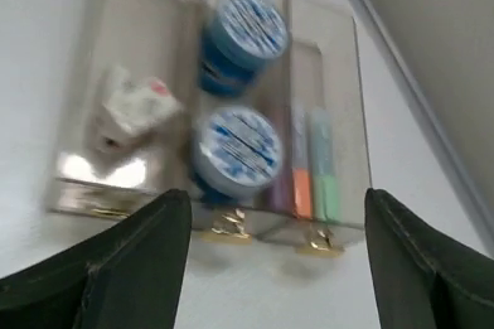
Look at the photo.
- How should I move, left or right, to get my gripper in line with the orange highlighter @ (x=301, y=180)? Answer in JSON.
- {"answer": "right"}
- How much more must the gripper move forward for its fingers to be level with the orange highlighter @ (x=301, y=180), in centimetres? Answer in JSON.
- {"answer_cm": 17.4}
